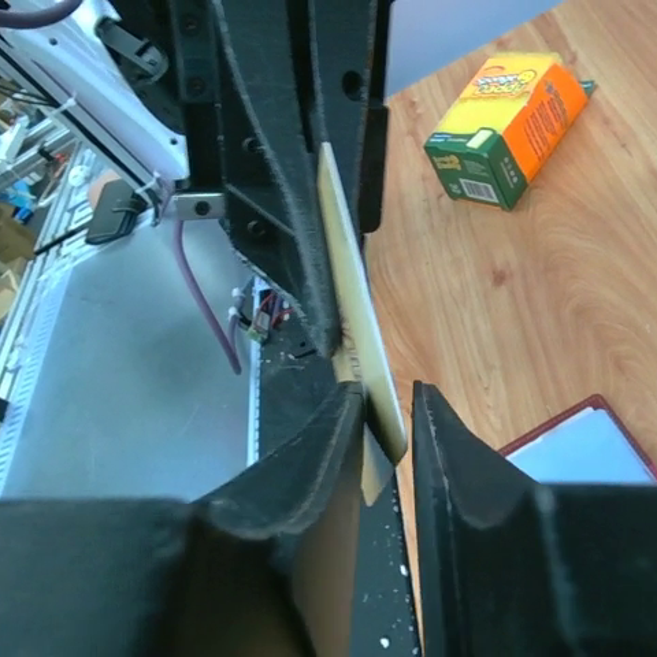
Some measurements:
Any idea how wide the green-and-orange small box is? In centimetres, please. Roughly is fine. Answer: approximately 9 centimetres
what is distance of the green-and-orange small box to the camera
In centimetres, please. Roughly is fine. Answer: approximately 47 centimetres
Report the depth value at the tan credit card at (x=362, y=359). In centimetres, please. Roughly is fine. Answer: approximately 15 centimetres
